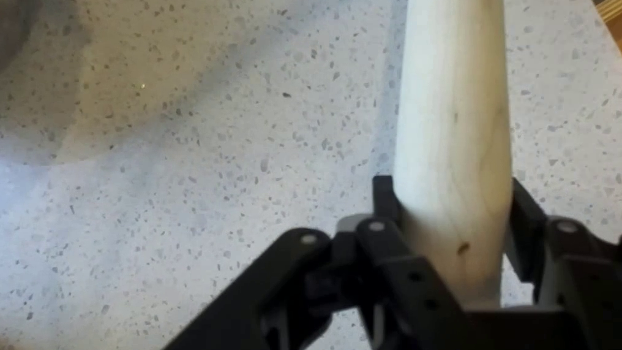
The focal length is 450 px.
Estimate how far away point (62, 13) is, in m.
0.219
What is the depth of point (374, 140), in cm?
21.8
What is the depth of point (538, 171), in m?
0.217
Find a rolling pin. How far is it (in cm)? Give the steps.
Position in the image: (453, 90)
Edges: (397, 122), (509, 122)
Size in pixels = 509 - 397 = 112 px
Physical size ≈ 4.0 cm
Distance from the camera = focal length × physical size / size in pixels = 450 × 4.0 / 112 = 16.1 cm
